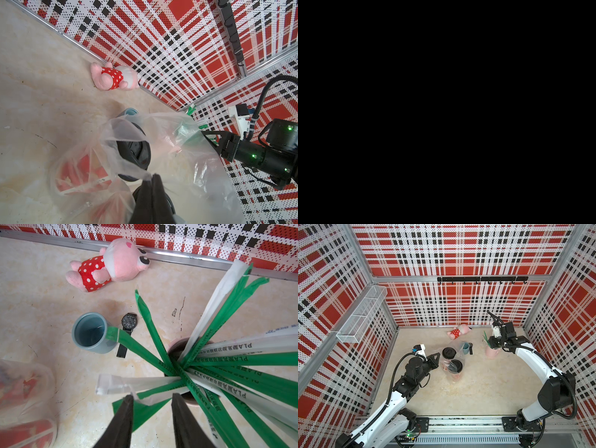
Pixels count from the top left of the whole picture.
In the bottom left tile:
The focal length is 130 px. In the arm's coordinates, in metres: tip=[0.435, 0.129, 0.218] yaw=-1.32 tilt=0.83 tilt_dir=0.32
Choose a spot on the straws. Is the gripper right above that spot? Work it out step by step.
Straws: at (242, 360)
Where the gripper would land: (158, 392)
Error right in the picture: about 0.102 m
Error up in the picture: about 0.040 m
Picture right, in the arm's axes = (cos(yaw), sin(yaw)) = (cos(-1.32), sin(-1.32)) = (0.248, -0.969)
Picture up, in the arm's axes = (-sin(yaw), cos(yaw)) = (0.969, 0.248)
Move = error right * picture right + error up * picture up = 0.102 * (0.248, -0.969) + 0.040 * (0.969, 0.248) = (0.064, -0.089) m
Goal = tip + move = (0.435, 0.129) + (0.064, -0.089) = (0.499, 0.040) m
Distance to move = sqrt(0.064^2 + (-0.089)^2) = 0.110 m
Lined up (within 0.02 m)? 0.110 >= 0.02, so no
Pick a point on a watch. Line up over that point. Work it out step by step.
Watch: at (128, 323)
Where the gripper would land: (158, 392)
Error right in the picture: about -0.075 m
Error up in the picture: about 0.153 m
Picture right, in the arm's axes = (cos(yaw), sin(yaw)) = (cos(-1.32), sin(-1.32)) = (0.248, -0.969)
Picture up, in the arm's axes = (-sin(yaw), cos(yaw)) = (0.969, 0.248)
Move = error right * picture right + error up * picture up = -0.075 * (0.248, -0.969) + 0.153 * (0.969, 0.248) = (0.130, 0.111) m
Goal = tip + move = (0.435, 0.129) + (0.130, 0.111) = (0.565, 0.240) m
Distance to move = sqrt(0.130^2 + 0.111^2) = 0.171 m
Lined up before the move (within 0.02 m)? 0.171 >= 0.02, so no
